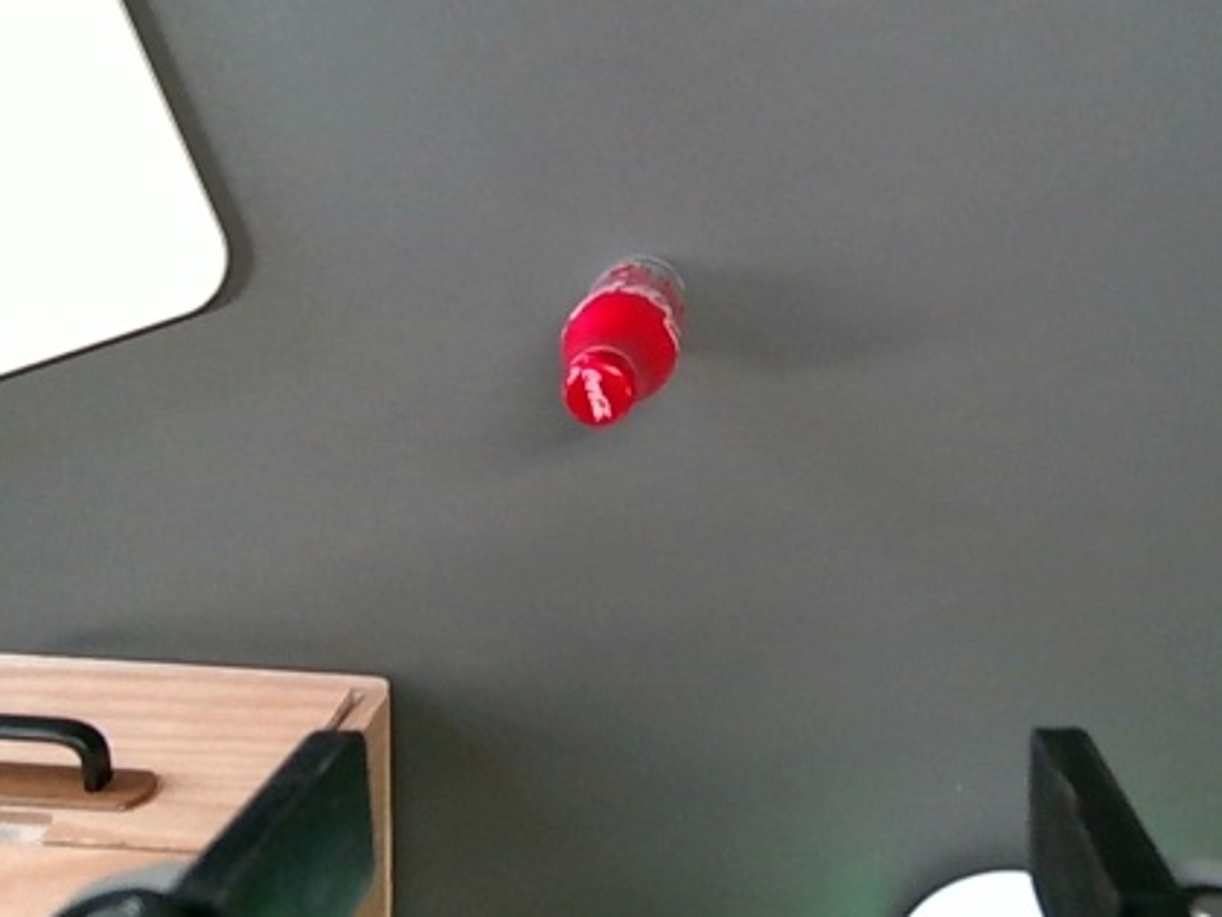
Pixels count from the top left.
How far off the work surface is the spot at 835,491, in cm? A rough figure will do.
0 cm.
